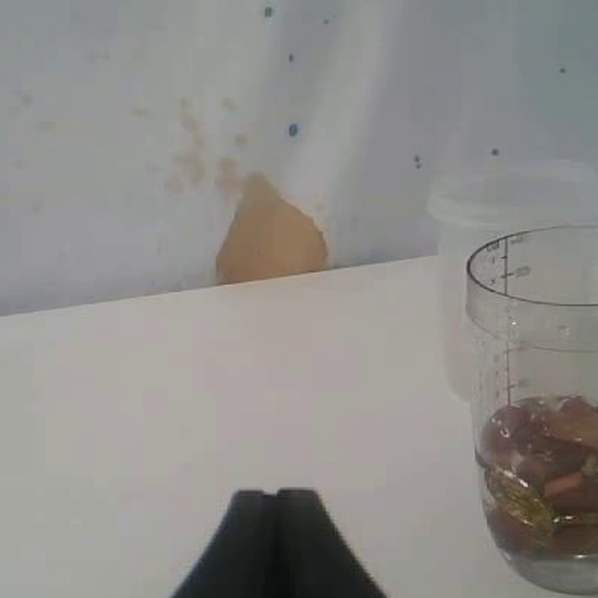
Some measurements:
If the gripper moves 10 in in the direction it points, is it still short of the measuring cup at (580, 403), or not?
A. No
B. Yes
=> A
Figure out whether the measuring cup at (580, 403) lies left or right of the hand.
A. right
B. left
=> A
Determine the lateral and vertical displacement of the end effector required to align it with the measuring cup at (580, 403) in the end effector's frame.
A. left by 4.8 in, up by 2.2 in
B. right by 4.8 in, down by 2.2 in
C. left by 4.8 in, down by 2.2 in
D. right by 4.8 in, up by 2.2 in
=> B
